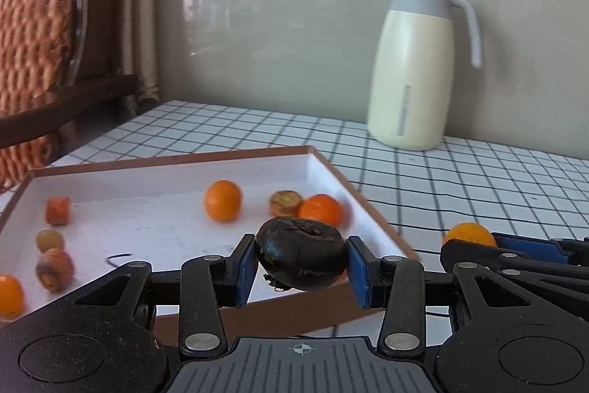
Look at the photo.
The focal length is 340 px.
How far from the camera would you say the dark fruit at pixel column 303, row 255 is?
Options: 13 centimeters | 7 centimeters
13 centimeters

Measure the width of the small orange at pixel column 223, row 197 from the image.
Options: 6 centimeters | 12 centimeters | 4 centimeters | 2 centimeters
4 centimeters

